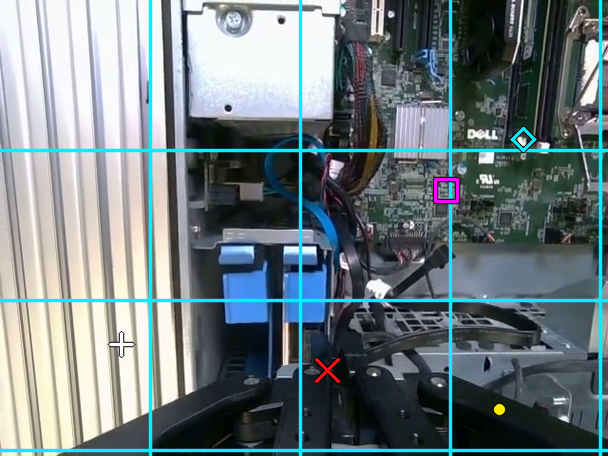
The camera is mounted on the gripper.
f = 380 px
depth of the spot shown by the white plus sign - 35 centimetres
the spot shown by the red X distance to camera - 12 centimetres
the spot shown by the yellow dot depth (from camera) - 9 centimetres
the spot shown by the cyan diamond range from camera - 29 centimetres
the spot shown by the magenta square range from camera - 32 centimetres
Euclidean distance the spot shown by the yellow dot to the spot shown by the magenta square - 25 centimetres
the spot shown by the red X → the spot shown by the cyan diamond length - 27 centimetres
